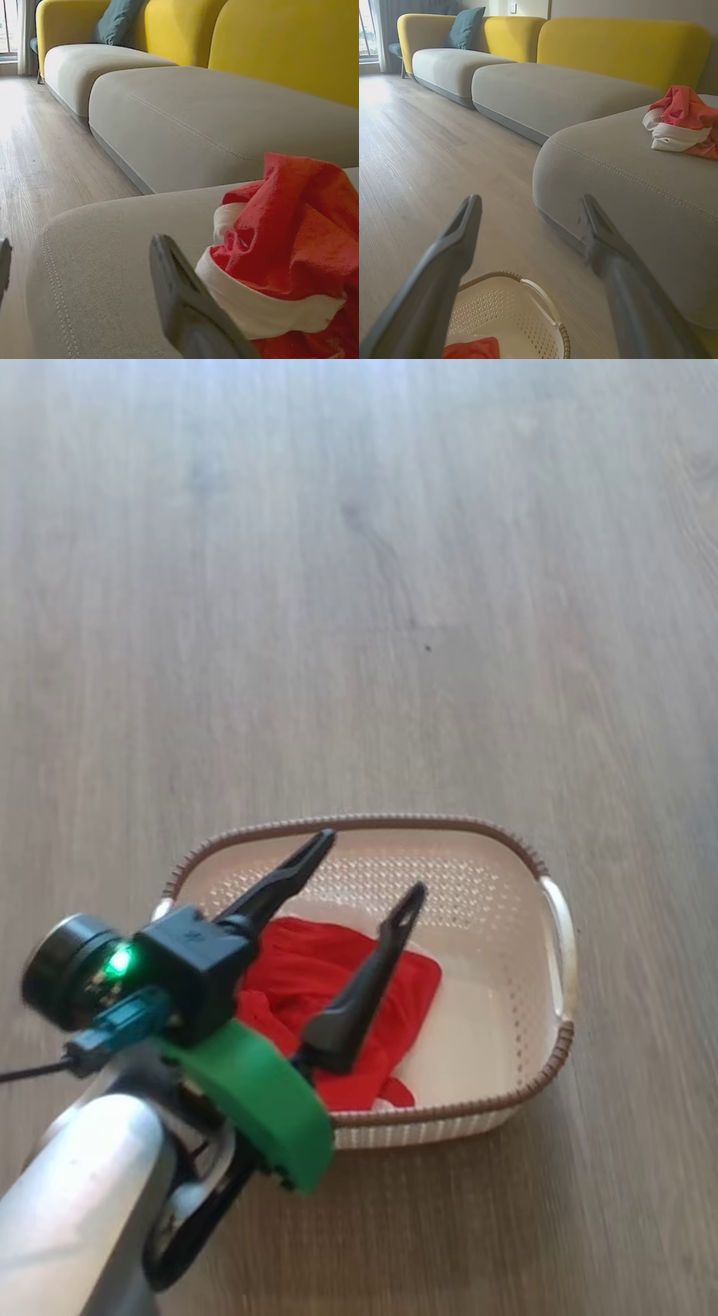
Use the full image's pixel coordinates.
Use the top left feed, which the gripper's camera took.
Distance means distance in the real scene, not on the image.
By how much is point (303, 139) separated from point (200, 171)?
20.6cm

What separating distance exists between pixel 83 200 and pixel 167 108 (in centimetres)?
42.5

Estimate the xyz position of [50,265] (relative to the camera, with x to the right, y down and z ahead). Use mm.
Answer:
(-150, 103, 394)

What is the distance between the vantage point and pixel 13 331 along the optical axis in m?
0.673

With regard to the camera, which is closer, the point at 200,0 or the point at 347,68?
the point at 347,68

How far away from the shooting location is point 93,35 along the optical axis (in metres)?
2.601

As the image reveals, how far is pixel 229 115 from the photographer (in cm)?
90.9

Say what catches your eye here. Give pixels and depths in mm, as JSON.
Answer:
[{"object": "grey seat", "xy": [121, 331], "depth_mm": 301}]

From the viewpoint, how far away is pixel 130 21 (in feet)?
7.682

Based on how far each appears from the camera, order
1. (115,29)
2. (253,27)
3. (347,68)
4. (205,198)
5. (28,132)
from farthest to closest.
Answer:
1. (115,29)
2. (28,132)
3. (253,27)
4. (347,68)
5. (205,198)

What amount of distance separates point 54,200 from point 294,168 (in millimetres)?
1007

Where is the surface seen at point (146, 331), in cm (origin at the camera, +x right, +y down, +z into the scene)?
(-2.7, 13.0, 30.0)

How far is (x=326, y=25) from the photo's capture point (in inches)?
47.12

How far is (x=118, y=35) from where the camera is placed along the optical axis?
7.636 feet

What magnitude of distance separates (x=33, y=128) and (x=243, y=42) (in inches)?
43.51

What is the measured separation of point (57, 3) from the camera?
2481mm

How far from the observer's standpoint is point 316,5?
1249 millimetres

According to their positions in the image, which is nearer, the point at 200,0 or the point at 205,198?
the point at 205,198
